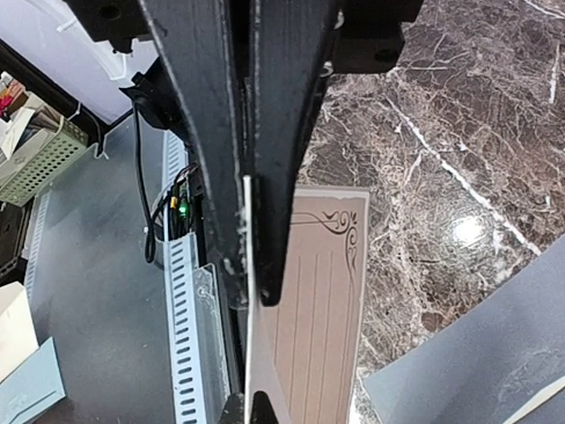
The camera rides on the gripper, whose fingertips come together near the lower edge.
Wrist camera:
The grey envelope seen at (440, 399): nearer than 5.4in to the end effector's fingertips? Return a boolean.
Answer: False
